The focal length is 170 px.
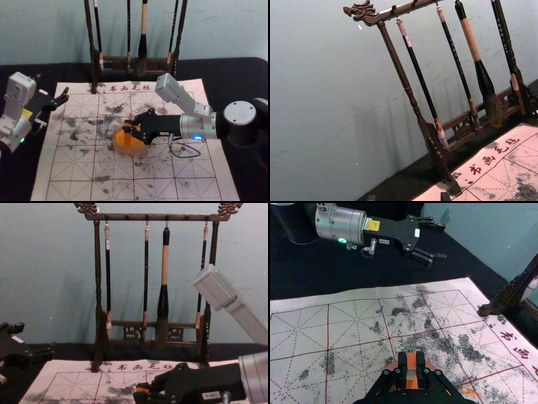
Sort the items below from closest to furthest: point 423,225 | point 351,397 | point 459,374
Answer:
point 351,397 < point 459,374 < point 423,225

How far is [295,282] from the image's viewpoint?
35.7cm

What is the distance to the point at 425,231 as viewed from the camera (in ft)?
2.154

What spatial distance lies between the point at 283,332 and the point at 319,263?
21.2cm

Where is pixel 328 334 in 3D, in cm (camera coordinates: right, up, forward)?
(-12.5, -5.1, 27.4)

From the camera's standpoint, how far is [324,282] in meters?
0.366

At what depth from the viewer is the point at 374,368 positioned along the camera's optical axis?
0.241m

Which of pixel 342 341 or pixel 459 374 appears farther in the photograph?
pixel 342 341

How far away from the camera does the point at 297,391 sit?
21.0 centimetres

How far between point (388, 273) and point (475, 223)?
13.39 inches

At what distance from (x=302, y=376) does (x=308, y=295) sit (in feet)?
0.563

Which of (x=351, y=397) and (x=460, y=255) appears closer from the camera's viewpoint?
(x=351, y=397)

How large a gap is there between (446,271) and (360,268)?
9.07 inches

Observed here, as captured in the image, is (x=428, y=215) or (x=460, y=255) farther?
(x=428, y=215)

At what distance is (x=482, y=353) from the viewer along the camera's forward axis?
275 mm

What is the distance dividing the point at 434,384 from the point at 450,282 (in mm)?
333

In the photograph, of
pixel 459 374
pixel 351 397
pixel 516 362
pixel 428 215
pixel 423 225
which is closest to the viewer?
pixel 351 397

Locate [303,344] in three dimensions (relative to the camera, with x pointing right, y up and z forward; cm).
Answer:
(-15.6, -6.4, 25.8)

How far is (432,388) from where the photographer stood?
4.83 inches

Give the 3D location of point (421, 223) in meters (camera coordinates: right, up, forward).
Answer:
(0.035, 0.147, 0.302)

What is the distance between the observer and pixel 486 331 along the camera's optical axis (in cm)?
31.1

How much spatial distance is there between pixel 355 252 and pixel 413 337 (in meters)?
0.324

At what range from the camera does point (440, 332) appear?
0.298 metres
